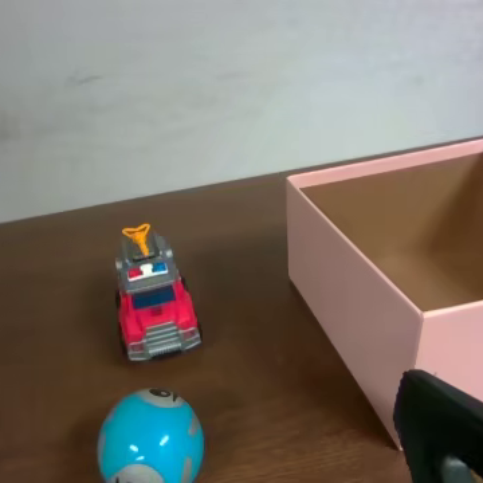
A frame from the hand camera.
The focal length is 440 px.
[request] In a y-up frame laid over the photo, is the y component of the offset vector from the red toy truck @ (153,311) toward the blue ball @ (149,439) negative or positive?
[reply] negative
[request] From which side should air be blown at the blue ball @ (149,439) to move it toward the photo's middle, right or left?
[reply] left
